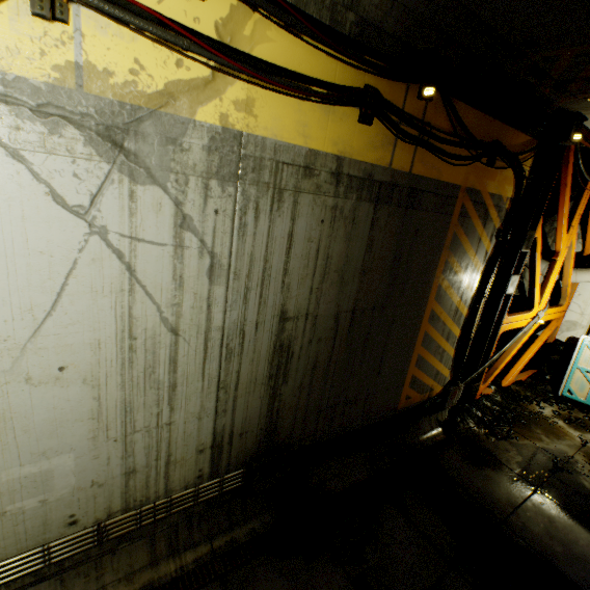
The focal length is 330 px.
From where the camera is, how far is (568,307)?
10.8m

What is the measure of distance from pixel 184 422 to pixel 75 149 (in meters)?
3.06

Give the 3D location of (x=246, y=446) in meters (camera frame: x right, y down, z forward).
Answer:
(-0.68, 2.15, 4.78)

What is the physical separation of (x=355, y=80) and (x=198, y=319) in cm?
321

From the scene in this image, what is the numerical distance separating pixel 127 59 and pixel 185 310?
7.29 feet

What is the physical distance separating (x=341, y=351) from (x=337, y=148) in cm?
294

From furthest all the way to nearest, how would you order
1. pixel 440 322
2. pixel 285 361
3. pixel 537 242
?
pixel 537 242
pixel 440 322
pixel 285 361

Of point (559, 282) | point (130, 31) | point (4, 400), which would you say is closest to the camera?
point (130, 31)

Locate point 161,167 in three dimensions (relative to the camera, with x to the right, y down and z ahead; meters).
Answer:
(-1.19, -1.14, 2.98)

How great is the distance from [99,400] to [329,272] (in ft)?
9.85

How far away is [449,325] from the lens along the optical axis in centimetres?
678

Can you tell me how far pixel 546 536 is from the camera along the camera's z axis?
5.60 m

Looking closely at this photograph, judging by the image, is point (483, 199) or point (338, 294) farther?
point (483, 199)

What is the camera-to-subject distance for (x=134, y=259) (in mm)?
3123

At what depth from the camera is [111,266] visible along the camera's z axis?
3042 mm

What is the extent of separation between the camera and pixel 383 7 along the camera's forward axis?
11.6 ft

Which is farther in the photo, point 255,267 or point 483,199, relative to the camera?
point 483,199

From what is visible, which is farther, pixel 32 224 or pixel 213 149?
pixel 213 149

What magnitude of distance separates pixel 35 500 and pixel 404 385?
18.9 feet

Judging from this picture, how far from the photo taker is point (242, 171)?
3.38m

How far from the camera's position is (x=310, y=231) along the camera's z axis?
13.4 feet

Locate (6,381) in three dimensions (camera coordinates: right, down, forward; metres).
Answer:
(-2.47, 0.74, 2.92)

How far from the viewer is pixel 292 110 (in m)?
3.44
